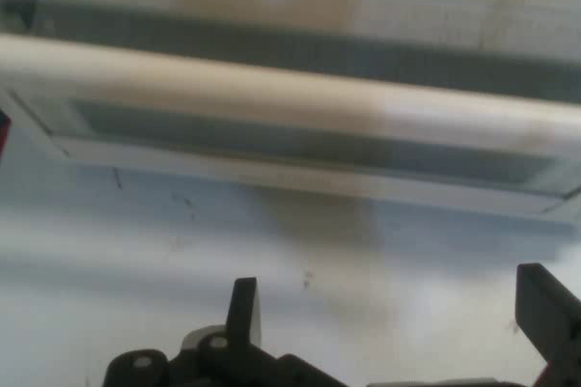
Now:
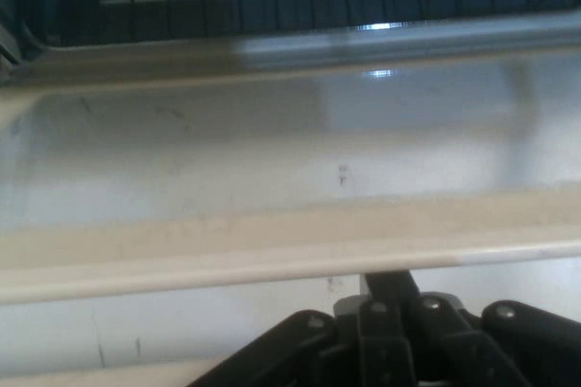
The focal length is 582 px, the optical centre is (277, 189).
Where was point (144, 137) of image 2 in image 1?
[157, 215]
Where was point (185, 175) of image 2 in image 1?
[183, 253]
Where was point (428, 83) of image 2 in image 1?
[392, 219]
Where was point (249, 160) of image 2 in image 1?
[236, 252]
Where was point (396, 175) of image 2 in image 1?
[350, 289]
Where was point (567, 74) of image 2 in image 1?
[505, 237]
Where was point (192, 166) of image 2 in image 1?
[190, 247]
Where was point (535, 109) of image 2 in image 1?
[472, 260]
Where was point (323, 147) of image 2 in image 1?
[297, 253]
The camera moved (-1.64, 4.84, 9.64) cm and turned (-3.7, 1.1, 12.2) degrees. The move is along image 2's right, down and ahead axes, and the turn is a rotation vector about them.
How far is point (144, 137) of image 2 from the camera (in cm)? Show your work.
In image 1: (157, 215)
Lens distortion: small
Corrected for the turn = (157, 215) rotated by (3.7, -1.1, -12.2) degrees = (150, 204)
Disparity in y = 204 - 137 = 67 px
Pixels from centre = 204 - 189 = 15 px
Depth = (focal length * move down - pixels from centre * move ahead) / disparity = (582 * 4.84 - 15 * 9.64) / 67 = (2816.88 - 144.6) / 67 = 2672.28 / 67 = 39.9 cm
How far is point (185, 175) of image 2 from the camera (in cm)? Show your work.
In image 1: (183, 253)
Lens distortion: small
Corrected for the turn = (183, 253) rotated by (3.7, -1.1, -12.2) degrees = (184, 235)
Disparity in y = 235 - 175 = 60 px
Pixels from centre = 235 - 189 = 46 px
Depth = (focal length * move down - pixels from centre * move ahead) / disparity = (582 * 4.84 - 46 * 9.64) / 60 = (2816.88 - 443.44) / 60 = 2373.44 / 60 = 39.6 cm
